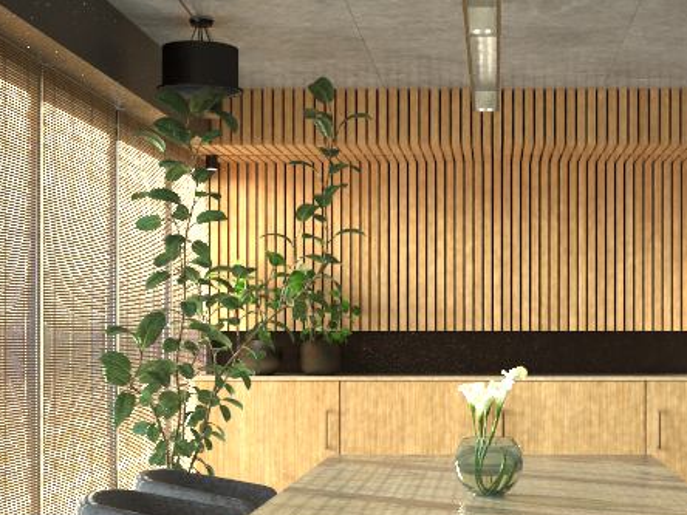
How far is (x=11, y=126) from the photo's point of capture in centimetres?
715

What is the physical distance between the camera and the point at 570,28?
844 centimetres

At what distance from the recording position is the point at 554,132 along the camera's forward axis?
1077 centimetres

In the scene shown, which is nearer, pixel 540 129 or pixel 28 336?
pixel 28 336

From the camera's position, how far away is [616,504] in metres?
5.36

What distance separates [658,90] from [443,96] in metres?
1.66

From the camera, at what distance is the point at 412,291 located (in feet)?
38.2

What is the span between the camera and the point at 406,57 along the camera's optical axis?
372 inches

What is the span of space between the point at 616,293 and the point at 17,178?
582cm

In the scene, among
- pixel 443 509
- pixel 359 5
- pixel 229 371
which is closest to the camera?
pixel 443 509

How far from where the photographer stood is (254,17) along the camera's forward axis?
8.35 meters

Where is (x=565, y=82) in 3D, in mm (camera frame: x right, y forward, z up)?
(1661, 10237, 1309)

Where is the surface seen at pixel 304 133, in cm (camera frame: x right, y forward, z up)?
(-29, 1073, 95)

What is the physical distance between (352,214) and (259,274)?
95 centimetres

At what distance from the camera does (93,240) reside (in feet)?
27.9

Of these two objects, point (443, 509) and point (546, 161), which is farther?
point (546, 161)

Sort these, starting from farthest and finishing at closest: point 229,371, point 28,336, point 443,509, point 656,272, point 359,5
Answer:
1. point 656,272
2. point 229,371
3. point 359,5
4. point 28,336
5. point 443,509

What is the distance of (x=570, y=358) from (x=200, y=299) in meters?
3.34

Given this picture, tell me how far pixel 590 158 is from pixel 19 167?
5.46 meters

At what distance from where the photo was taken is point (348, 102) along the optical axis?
10.6 m

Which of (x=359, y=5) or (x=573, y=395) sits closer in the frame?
(x=359, y=5)

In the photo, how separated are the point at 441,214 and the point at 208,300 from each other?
2.45 metres

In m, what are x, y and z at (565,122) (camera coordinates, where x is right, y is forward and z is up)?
(1.73, 10.67, 1.05)
